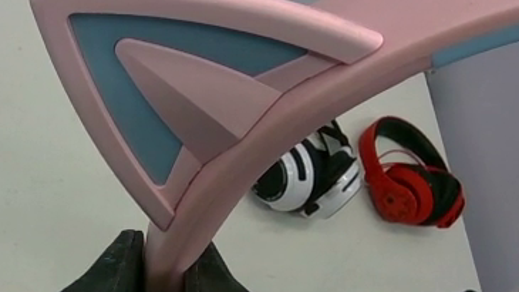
<question>Determine the physical width of the headphones located at (420, 194). No need to be exact. Reply in plain English.</question>
<answer>The headphones located at (420, 194): about 7 inches.</answer>
<question>Which of the headphones located at (420, 194) and the headband located at (192, 80) is the camera farther from? Reply in plain English.</question>
<answer>The headphones lies farther out.</answer>
<question>How far apart are the headband located at (192, 80) and the headphones located at (420, 194) in real space, point to point? No need to be exact. Reply in plain English.</question>
<answer>Best guess: 29 inches.</answer>
